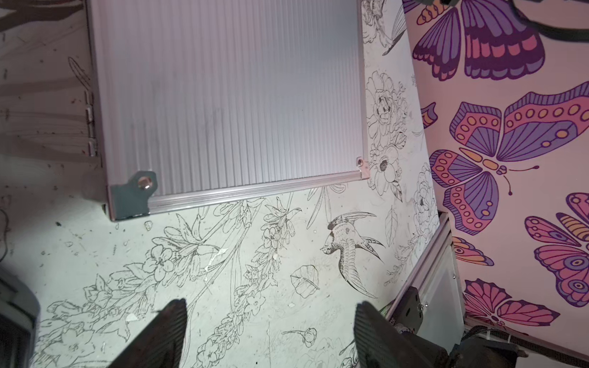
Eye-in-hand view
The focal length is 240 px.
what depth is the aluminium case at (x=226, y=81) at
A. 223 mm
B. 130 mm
B
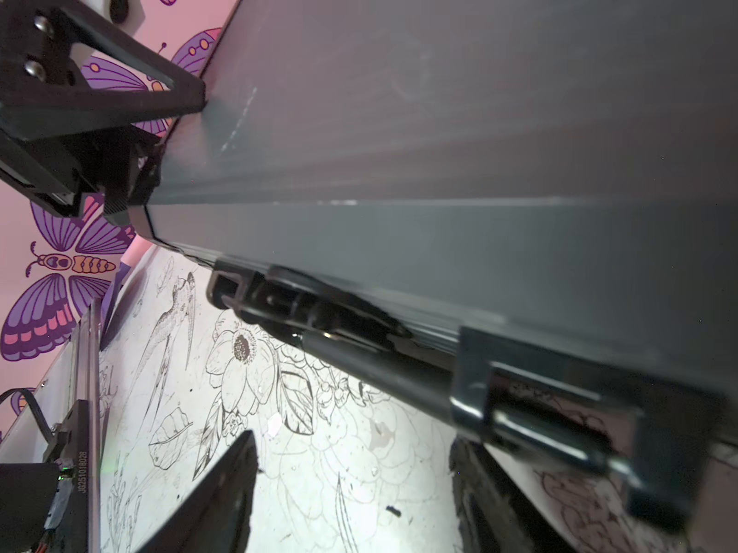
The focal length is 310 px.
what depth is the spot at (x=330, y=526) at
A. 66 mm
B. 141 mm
B
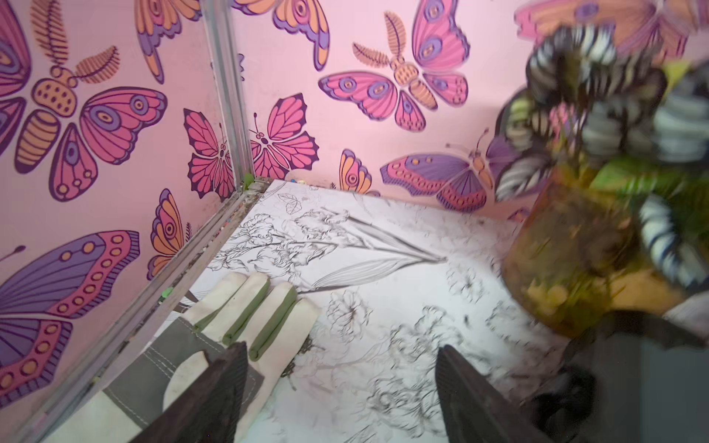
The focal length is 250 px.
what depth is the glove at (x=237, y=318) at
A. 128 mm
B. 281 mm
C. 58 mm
B
